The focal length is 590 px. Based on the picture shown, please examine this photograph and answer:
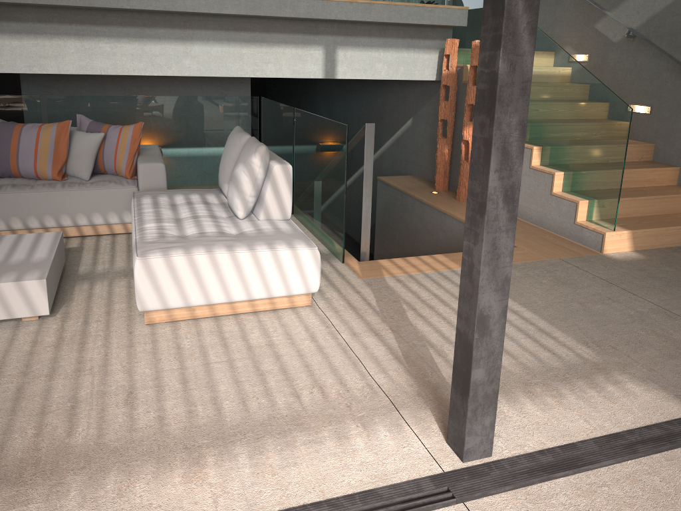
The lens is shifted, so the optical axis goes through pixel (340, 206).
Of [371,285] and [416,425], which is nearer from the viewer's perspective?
[416,425]

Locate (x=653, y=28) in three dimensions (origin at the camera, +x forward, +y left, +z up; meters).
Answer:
(5.68, -3.02, 1.71)

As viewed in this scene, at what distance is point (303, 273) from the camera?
3300 mm

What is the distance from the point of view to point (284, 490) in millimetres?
1972

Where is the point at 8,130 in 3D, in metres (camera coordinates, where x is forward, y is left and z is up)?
(4.67, 2.64, 0.60)

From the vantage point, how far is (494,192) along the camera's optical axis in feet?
6.22

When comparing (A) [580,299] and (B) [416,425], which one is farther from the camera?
(A) [580,299]

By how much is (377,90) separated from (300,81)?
161 inches

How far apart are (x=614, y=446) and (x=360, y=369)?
109 cm

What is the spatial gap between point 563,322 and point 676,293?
103 centimetres

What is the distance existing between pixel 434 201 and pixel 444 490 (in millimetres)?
4233

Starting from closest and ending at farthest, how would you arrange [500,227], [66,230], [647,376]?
[500,227], [647,376], [66,230]

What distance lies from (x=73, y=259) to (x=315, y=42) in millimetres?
3212

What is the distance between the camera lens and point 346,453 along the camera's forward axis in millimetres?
2166

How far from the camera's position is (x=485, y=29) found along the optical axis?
1.85 meters

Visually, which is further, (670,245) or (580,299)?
(670,245)

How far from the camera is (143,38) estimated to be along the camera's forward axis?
5.45 metres

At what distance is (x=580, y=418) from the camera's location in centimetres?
243

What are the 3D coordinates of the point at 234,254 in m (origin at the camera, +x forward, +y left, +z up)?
(3.15, 0.57, -0.26)

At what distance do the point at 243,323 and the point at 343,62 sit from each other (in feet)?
12.1

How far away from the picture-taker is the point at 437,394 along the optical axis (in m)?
2.57

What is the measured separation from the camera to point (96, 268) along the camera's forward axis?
393 centimetres

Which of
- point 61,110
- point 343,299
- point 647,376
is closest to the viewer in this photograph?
point 647,376
